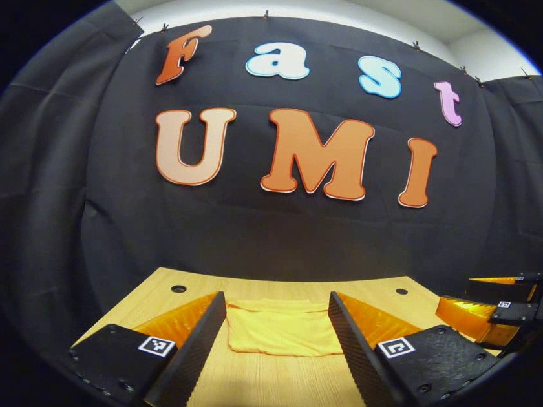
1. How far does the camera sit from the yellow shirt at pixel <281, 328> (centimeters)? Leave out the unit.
45.8
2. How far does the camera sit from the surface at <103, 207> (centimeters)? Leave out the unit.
65.5
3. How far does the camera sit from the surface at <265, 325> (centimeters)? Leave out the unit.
47.0
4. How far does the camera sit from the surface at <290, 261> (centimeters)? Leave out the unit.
73.4
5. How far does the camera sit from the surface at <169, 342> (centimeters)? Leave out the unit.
6.6
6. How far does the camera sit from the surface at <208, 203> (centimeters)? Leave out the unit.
70.7
